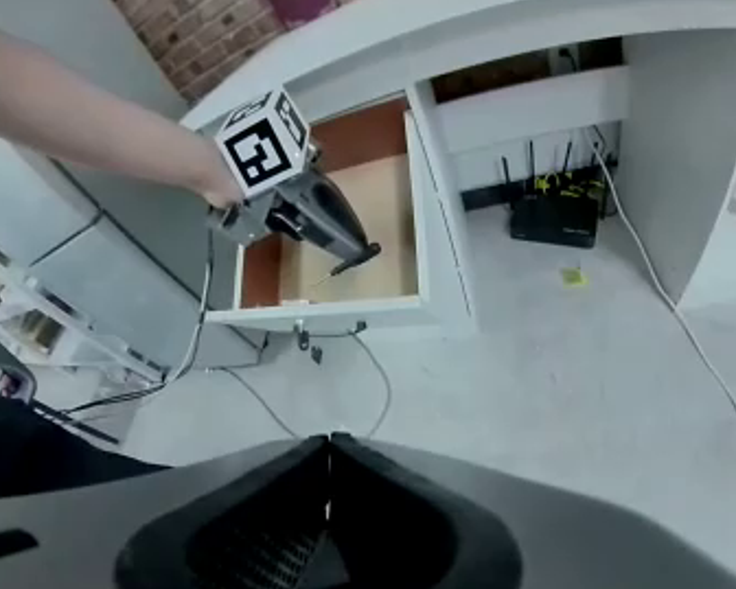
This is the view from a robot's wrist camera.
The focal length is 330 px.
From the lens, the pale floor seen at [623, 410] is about 25.0in away.
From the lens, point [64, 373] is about 57.6in away.
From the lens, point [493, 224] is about 41.8in away.
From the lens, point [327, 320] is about 15.3in away.
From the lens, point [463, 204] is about 43.6in away.
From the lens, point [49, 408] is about 33.9in away.
